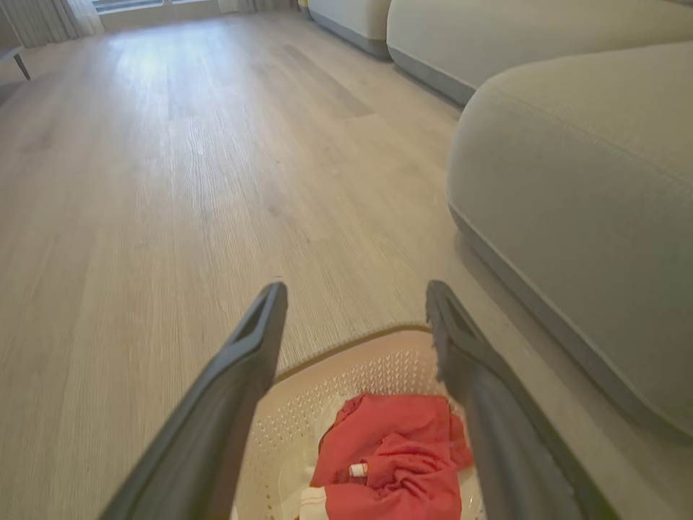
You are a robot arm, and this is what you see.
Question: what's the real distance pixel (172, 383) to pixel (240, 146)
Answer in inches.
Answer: 32.0in

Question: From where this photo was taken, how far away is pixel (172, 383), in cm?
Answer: 58.6cm

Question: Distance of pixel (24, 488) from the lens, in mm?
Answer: 492mm

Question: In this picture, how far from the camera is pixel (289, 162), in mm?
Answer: 1073mm

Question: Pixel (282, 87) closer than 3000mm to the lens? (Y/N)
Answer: Y

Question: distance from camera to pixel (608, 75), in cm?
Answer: 45.4cm

